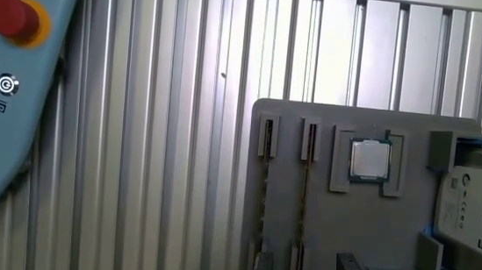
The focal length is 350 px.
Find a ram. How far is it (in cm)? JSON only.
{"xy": [303, 195], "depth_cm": 30.2}
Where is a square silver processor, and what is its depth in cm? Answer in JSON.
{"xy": [371, 159], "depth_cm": 29.4}
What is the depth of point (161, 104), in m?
0.304
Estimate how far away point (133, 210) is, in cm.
30.9
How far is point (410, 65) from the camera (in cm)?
30.6
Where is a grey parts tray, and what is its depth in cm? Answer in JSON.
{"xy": [367, 240], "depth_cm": 30.9}
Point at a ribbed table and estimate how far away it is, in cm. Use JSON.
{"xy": [175, 117], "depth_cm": 30.5}
